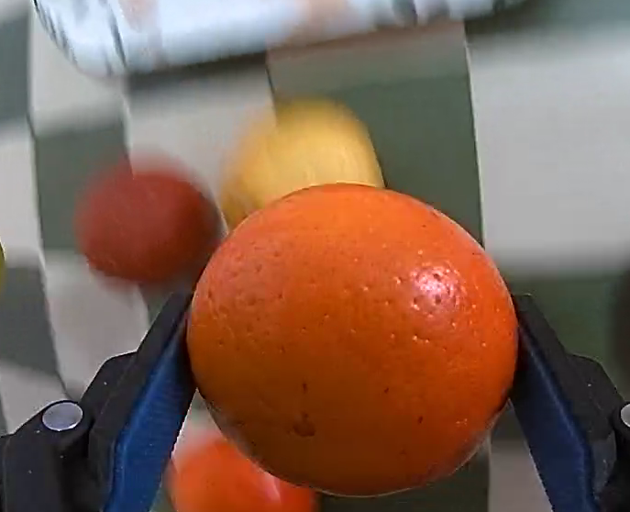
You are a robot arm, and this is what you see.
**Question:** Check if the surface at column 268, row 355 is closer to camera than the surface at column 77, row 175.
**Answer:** Yep.

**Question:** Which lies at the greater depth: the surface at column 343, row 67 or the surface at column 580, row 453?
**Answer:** The surface at column 343, row 67.

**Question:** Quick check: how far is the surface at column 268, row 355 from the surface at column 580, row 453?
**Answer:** 2.1 in.

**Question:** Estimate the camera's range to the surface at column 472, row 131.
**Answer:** 7.7 in.

